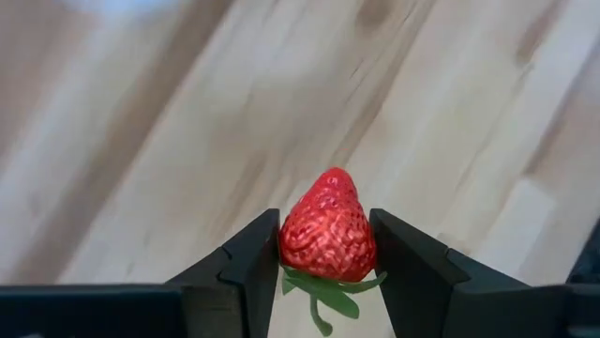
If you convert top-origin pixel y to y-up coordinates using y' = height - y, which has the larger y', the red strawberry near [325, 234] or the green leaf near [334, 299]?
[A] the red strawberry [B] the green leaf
[A] the red strawberry
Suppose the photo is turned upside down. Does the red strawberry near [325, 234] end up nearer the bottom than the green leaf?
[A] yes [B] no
[A] yes
